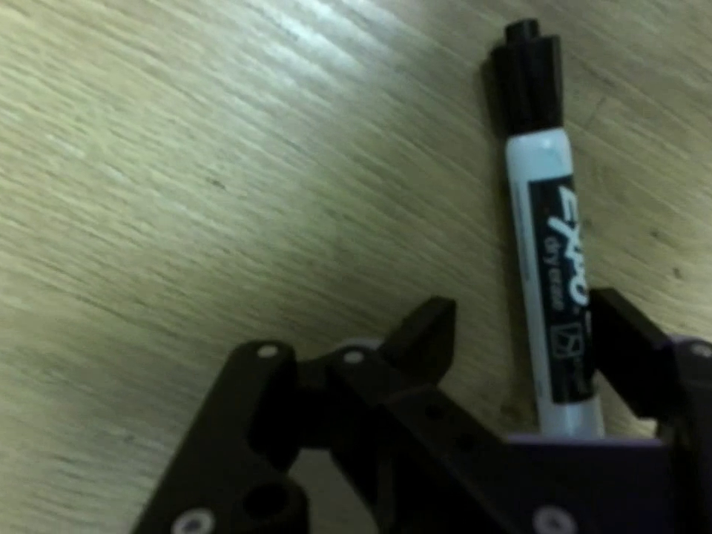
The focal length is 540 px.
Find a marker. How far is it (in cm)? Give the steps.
Position in the image: (524, 58)
Edge pixels: (516, 233), (579, 226)
Apparent span = √((579 - 516)² + (233 - 226)²) = 63 px
Physical span ≈ 1.8 cm
Distance = focal length × physical span / apparent span = 540 × 1.8 / 63 = 15.4 cm
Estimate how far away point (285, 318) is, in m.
0.163
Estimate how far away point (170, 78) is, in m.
0.148
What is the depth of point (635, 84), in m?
0.170
